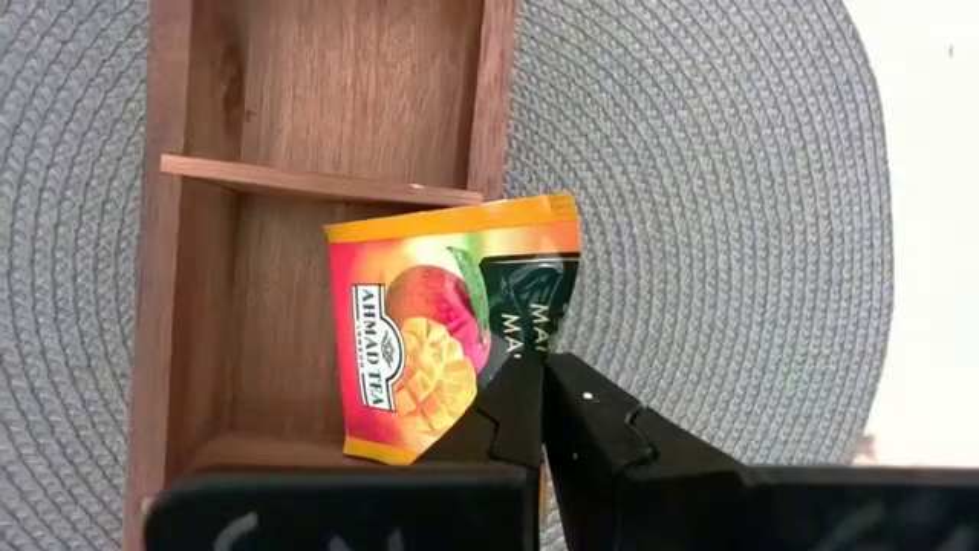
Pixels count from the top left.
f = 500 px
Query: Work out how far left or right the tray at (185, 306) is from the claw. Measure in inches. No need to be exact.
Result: 3 left
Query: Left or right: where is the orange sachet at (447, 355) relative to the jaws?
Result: left
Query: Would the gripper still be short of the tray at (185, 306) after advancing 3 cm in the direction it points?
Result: No.
